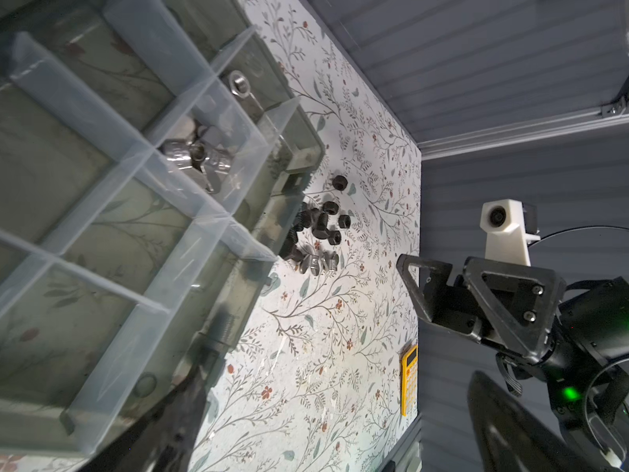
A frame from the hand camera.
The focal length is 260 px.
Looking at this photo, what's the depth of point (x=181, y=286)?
18.6 centimetres
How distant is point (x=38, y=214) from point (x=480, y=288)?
29.7 centimetres
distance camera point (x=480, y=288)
19.1 centimetres
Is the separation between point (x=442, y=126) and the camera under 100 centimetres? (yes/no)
Yes
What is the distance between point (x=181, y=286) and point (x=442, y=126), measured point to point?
74.0 centimetres
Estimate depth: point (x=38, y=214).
17.5 centimetres
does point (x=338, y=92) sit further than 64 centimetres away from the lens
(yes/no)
No
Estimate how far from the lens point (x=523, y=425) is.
6.5 centimetres
